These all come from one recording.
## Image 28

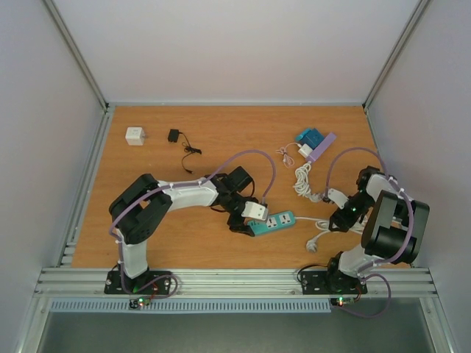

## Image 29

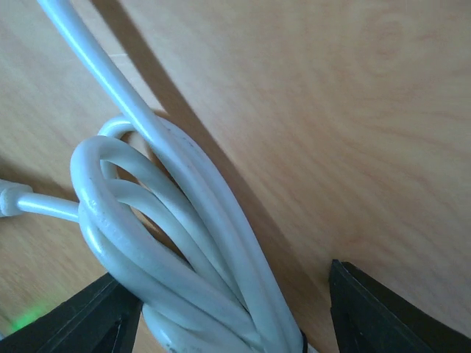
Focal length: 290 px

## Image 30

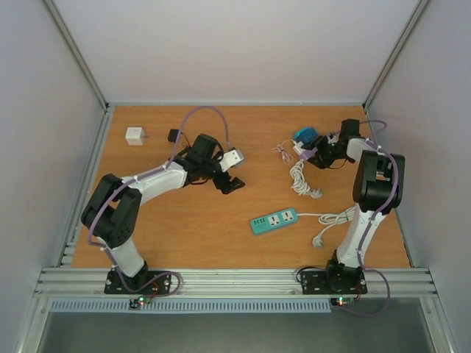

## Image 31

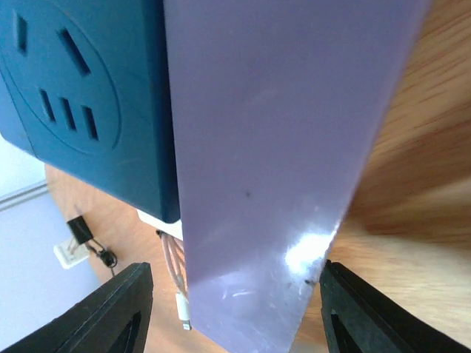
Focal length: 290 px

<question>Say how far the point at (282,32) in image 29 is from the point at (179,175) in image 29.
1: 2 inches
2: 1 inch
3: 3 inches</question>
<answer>1</answer>
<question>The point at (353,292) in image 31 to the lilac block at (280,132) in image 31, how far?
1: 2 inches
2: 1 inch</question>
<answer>1</answer>
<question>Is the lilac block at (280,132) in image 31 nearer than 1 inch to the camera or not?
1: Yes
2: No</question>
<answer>2</answer>
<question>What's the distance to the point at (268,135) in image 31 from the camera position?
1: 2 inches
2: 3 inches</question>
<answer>1</answer>
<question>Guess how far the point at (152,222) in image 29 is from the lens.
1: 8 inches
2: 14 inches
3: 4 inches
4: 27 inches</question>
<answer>3</answer>
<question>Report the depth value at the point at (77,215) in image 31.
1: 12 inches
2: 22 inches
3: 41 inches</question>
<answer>2</answer>
